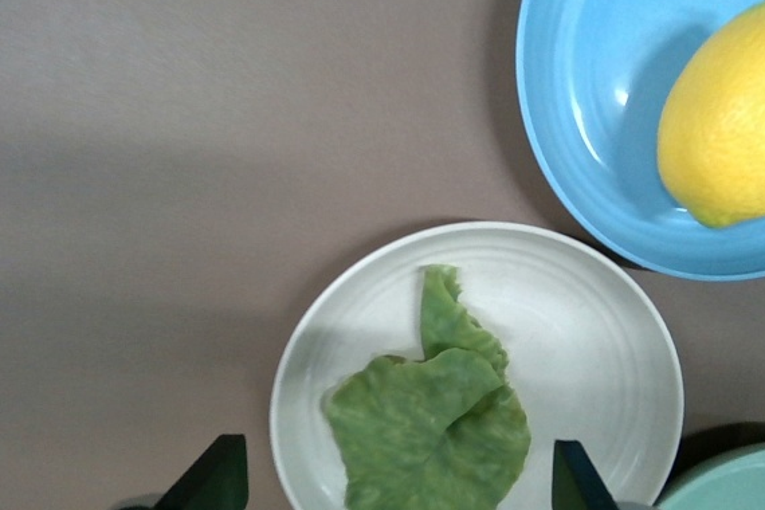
Please give the three-axis offset from the jaws to the beige plate at column 596, row 329.
Options: left by 0.091 m / up by 0.023 m / forward by 0.096 m | left by 0.091 m / down by 0.023 m / forward by 0.096 m | right by 0.091 m / down by 0.023 m / forward by 0.096 m | right by 0.091 m / up by 0.023 m / forward by 0.096 m
right by 0.091 m / up by 0.023 m / forward by 0.096 m
Along the tool's pointing axis, how far past the tip is the lettuce at column 430, row 444?
Options: 0.044 m | 0.087 m | 0.171 m | 0.023 m
0.087 m
How far laterally do the gripper fingers have to travel to be aligned with the lettuce at column 430, row 444, in m?
Right by 0.008 m.
